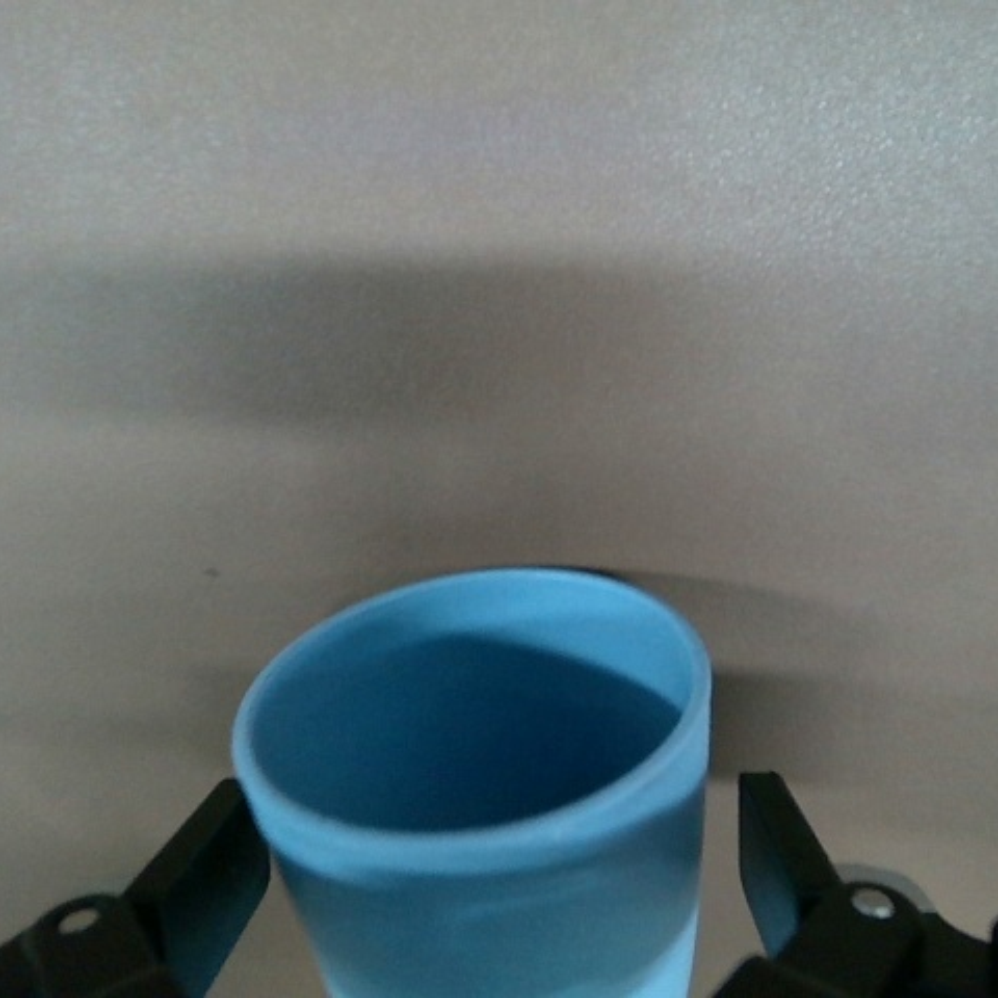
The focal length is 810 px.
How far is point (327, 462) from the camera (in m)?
0.163
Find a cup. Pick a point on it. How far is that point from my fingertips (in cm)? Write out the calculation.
Where the fingertips would meet: at (505, 795), depth ~ 16.4 cm
Cup: at (483, 801), depth ~ 17.8 cm
Forward = object depth - fingertip depth = 17.8 - 16.4 = 1.4 cm
Right of the fingertips ~ -0.6 cm
Down from the fingertips ~ 0.6 cm
Straight-line distance = sqrt(forward**2 + right**2 + down**2) = sqrt(1.4**2 + (-0.6)**2 + 0.6**2) = 1.6 cm
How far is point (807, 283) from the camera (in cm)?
14.2
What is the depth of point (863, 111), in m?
0.133
